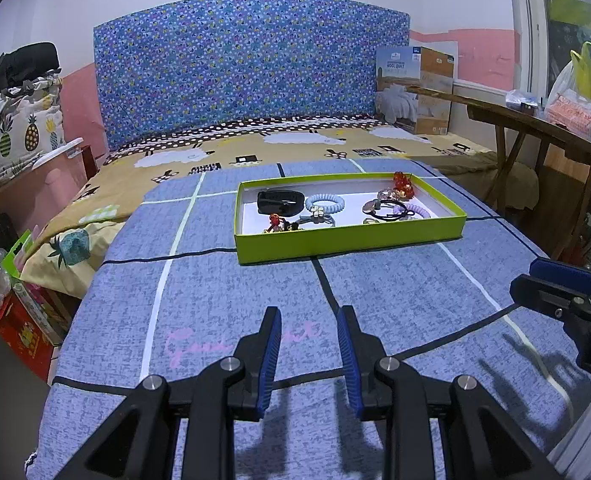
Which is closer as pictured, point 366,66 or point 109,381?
point 109,381

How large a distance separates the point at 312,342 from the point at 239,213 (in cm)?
18.9

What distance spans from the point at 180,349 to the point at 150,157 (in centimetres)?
104.0

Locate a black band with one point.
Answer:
(280,201)

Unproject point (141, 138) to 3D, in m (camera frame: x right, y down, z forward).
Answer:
(-0.897, -0.587, 1.241)

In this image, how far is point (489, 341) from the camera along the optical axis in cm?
16.1

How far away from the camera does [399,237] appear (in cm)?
27.3

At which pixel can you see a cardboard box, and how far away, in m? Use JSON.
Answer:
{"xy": [398, 72], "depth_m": 1.173}

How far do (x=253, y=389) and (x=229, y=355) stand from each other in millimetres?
120

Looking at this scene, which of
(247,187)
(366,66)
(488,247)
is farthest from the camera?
(366,66)

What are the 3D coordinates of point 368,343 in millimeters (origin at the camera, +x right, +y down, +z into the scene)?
(24, 35, 81)

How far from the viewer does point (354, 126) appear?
1.331 m

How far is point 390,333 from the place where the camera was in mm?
184

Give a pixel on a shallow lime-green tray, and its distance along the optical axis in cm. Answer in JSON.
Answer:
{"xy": [346, 241], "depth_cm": 26.4}

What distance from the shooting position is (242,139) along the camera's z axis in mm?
1087

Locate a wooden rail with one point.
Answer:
(546,124)

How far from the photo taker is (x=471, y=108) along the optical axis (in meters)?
0.484

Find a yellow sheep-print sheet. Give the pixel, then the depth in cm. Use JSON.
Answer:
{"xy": [312, 145], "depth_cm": 96.3}

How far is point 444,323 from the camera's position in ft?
0.611

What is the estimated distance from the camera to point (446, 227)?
27.7cm

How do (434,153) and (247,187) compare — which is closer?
(247,187)

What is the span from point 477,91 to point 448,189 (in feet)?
3.998

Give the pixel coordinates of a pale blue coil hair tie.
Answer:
[326,204]
